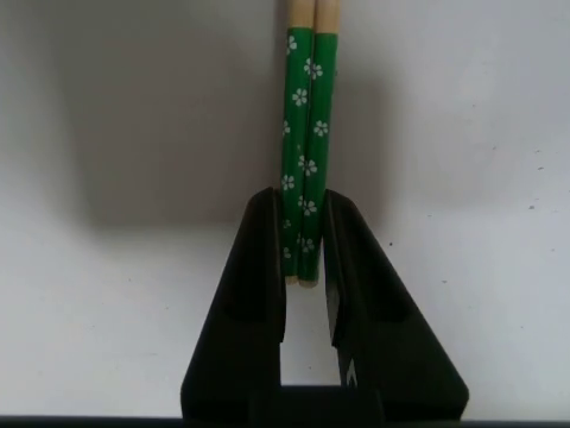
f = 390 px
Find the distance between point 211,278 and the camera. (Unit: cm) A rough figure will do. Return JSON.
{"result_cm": 14}
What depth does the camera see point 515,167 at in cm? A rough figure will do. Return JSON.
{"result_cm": 14}
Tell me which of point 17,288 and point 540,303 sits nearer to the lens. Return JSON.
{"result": "point 17,288"}
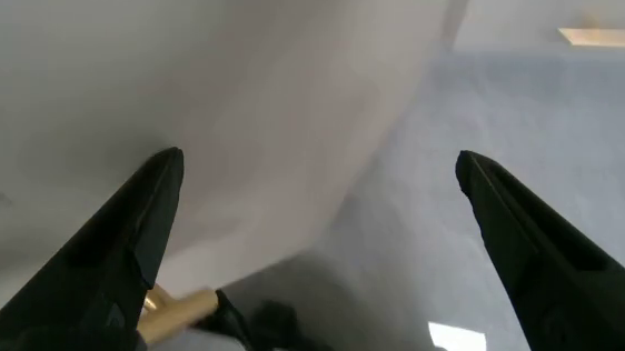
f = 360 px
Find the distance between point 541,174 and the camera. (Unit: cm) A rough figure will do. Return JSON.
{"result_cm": 65}
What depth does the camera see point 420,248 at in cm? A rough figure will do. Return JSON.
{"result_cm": 68}
